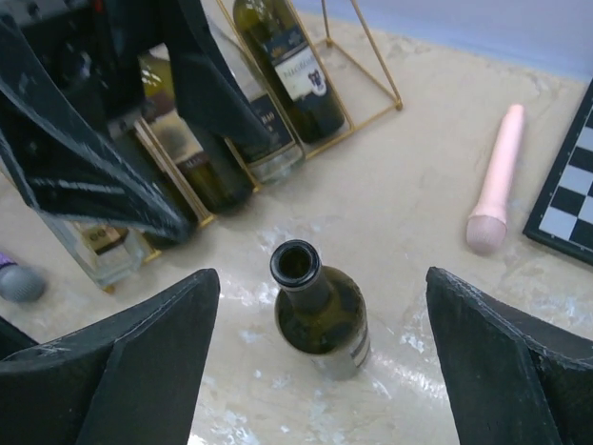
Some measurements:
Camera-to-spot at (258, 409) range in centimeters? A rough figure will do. 48
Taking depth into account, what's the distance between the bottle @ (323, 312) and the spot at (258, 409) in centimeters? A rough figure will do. 25
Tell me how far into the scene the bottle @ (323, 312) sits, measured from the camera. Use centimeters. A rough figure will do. 30
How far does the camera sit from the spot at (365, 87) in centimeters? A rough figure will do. 67
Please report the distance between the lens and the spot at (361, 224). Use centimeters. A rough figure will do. 56
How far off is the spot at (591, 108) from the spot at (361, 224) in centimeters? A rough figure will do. 37
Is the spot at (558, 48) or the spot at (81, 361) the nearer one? spot at (81, 361)
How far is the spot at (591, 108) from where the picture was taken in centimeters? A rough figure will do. 55
